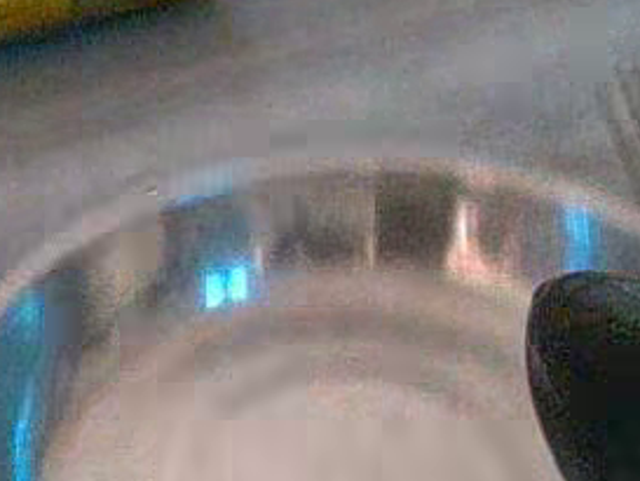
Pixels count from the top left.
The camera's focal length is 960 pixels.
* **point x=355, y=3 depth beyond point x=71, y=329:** 0.179m
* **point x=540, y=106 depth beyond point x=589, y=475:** 0.202m
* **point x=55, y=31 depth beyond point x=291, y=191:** 0.161m
